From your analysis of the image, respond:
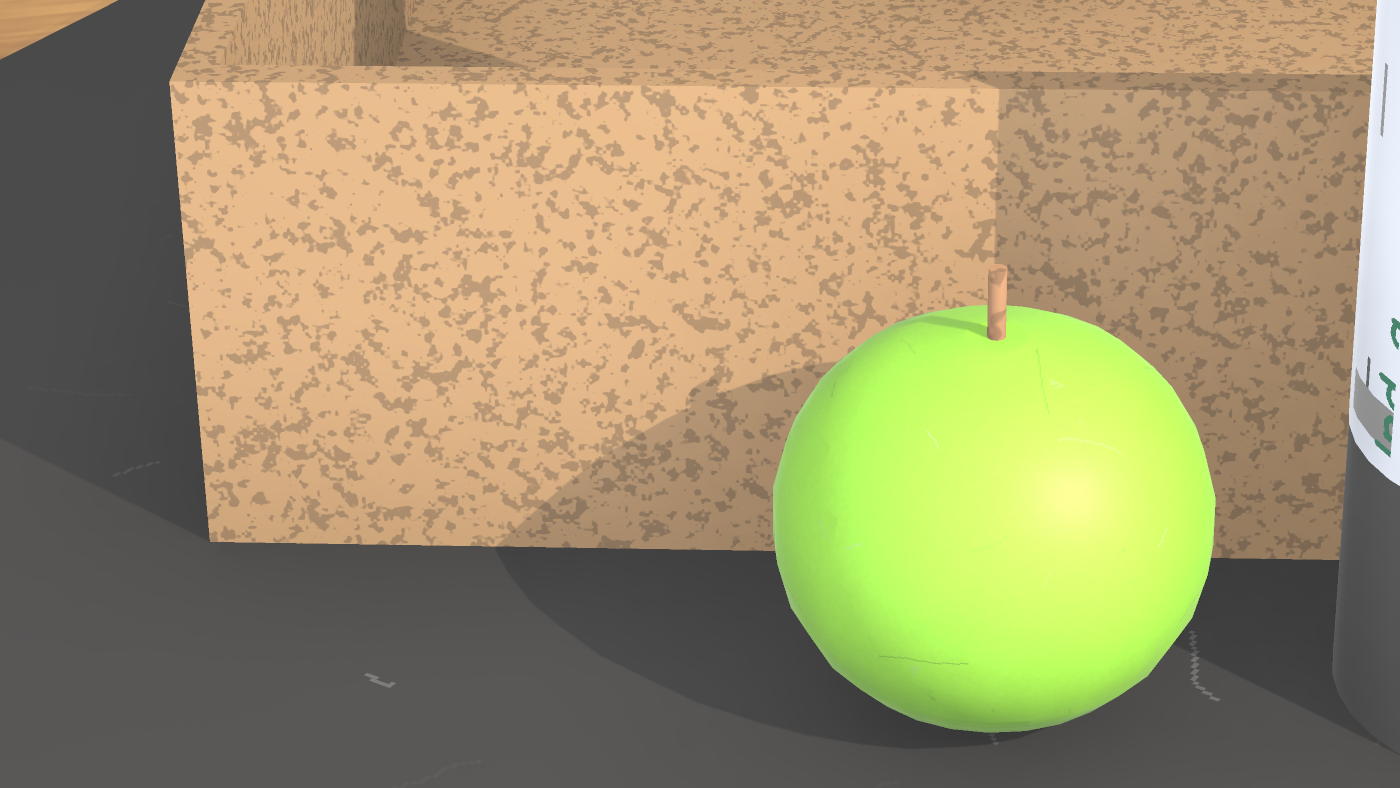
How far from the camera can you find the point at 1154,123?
21.67 inches

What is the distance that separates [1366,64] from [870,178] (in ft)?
0.67

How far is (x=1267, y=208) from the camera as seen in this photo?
0.56 meters

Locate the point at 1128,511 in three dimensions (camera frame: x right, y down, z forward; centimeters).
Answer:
(5.6, 1.5, 51.4)

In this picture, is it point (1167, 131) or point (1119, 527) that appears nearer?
point (1119, 527)

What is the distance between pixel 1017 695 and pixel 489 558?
0.327 ft

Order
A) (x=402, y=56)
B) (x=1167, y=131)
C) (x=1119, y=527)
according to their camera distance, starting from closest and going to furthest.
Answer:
(x=1119, y=527), (x=1167, y=131), (x=402, y=56)

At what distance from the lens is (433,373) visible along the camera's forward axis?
1.890 ft

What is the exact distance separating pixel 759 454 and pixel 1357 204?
0.308 feet

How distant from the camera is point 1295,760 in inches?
21.08

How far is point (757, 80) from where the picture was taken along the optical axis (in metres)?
0.55

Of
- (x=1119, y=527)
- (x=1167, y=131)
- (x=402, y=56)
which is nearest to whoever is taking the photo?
(x=1119, y=527)

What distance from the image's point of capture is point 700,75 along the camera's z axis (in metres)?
0.56

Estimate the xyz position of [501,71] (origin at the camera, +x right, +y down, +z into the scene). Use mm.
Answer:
(-28, -45, 558)

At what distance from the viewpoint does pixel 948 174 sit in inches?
21.89

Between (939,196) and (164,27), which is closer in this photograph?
(939,196)

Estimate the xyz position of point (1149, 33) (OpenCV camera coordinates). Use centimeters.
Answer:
(8.5, -6.8, 74.7)

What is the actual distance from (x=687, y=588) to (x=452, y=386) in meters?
0.04

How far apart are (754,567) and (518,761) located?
0.06 meters

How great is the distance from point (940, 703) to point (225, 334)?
123mm

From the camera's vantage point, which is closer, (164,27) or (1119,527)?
(1119,527)

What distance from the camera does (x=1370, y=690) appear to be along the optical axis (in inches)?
21.19

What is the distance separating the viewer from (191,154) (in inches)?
22.11
